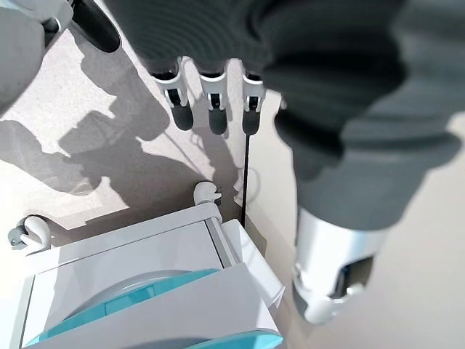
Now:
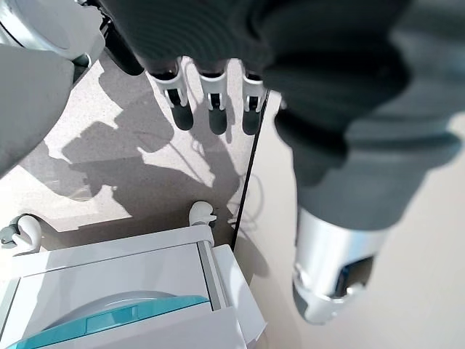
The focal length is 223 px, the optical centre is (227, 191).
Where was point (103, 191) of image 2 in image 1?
[103, 183]
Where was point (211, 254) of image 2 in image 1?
[220, 230]
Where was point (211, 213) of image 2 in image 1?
[216, 191]
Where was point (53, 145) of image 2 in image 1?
[44, 140]
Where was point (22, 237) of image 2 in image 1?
[31, 237]
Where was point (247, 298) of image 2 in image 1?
[261, 266]
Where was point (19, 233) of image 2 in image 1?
[27, 233]
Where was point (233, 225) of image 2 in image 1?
[239, 203]
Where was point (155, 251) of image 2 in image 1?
[164, 233]
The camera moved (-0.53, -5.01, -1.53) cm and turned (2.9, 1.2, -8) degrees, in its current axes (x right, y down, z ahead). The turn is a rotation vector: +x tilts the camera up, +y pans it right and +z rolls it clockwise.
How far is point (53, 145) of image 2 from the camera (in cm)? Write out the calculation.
Same point in image 1: (44, 140)
Lens distortion: small
With the camera's turn undone = (44, 140) rotated by (-2.9, -1.2, 8) degrees = (47, 126)
Parallax in y = 126 − 145 = -19 px
Pixels from centre = 126 − 191 = -65 px
Depth = (focal length × move down − pixels from centre × move ahead) ÷ parallax = (223 × (-5.01) − (-65) × (-1.53)) ÷ (-19) = (-1117.23 − 99.45) ÷ (-19) = -1216.68 ÷ (-19) = 64.0 cm
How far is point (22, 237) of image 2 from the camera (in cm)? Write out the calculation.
Same point in image 1: (31, 237)
Lens distortion: too large to triangulate
Depth by eye ≈ 67.9 cm
